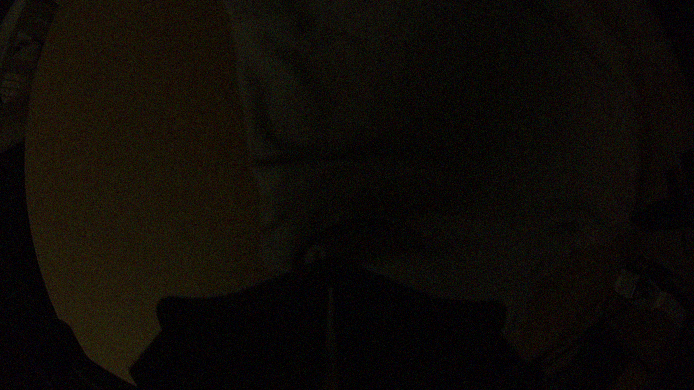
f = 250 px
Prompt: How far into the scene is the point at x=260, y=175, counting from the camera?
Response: The point at x=260, y=175 sits about 132 millimeters away.

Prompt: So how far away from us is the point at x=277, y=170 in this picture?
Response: Roughly 132 millimeters from the viewpoint.

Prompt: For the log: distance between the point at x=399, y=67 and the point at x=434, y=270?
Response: 119 millimeters or so.

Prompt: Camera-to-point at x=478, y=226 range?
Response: Looks like 132 millimeters.

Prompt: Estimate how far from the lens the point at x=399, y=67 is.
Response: It's about 129 millimeters away.

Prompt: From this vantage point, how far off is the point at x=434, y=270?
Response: Its depth is about 129 millimeters.

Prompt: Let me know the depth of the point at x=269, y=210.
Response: 135 millimeters, roughly.

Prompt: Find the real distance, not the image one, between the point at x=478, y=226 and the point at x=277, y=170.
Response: Somewhere around 122 millimeters.

